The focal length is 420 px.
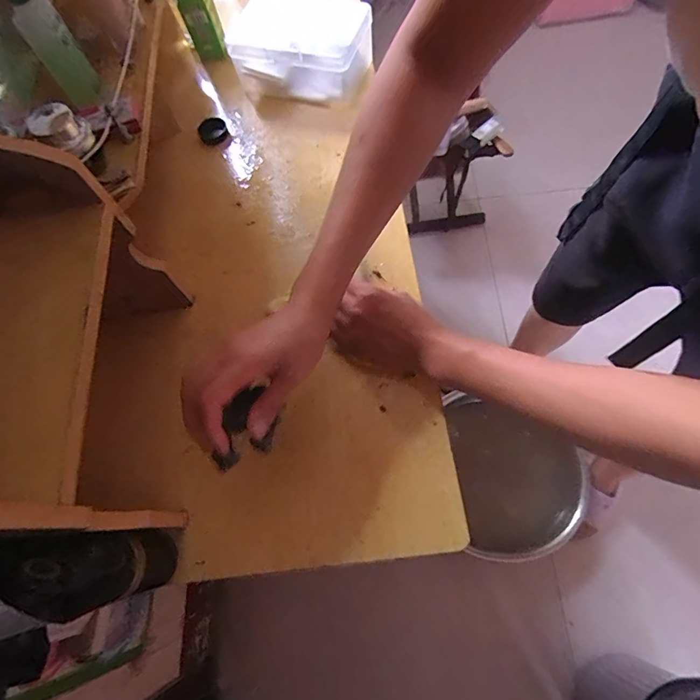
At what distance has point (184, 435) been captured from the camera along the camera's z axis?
41.7 centimetres

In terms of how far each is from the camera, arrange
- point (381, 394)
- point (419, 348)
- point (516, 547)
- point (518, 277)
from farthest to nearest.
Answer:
point (518, 277)
point (516, 547)
point (381, 394)
point (419, 348)

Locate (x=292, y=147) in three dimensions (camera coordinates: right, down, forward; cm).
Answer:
(-7.7, -27.1, 56.0)

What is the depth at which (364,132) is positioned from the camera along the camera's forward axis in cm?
32.2

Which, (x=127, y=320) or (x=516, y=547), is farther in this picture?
(x=516, y=547)

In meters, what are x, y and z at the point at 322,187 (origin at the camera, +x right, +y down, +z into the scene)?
(-0.034, -0.205, 0.526)

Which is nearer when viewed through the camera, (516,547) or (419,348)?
(419,348)

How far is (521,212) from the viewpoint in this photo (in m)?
1.286

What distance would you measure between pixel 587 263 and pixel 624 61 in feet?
3.210

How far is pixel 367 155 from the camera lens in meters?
0.323

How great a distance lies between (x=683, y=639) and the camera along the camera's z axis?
36.19 inches

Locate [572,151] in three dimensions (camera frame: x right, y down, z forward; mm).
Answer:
(659, -588, 1241)

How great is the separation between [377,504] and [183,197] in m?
0.433

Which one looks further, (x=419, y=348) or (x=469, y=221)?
(x=469, y=221)

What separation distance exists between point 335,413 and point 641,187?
0.422m

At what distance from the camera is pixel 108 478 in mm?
378

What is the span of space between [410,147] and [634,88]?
1234mm

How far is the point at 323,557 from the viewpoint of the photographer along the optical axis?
36.2 centimetres

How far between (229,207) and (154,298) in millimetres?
154

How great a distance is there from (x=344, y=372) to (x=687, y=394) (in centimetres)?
27.2

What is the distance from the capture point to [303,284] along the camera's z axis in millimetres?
334

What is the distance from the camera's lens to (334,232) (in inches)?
12.94

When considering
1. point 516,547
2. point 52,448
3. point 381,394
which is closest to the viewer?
point 52,448
